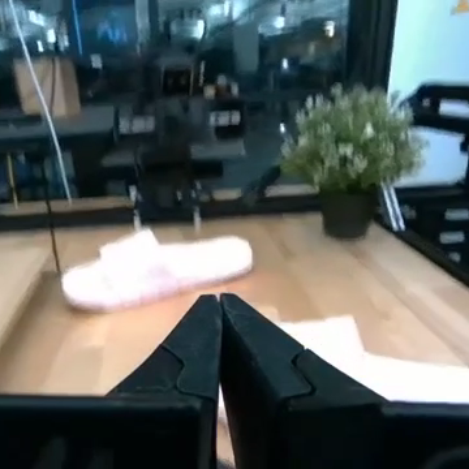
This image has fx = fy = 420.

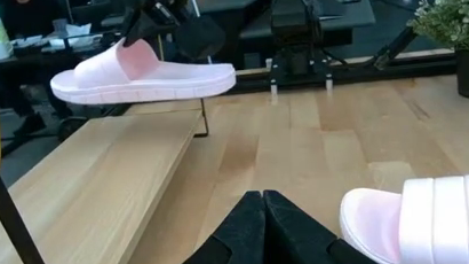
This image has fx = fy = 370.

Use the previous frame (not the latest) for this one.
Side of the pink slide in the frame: left.
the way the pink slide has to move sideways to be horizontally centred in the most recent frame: right.
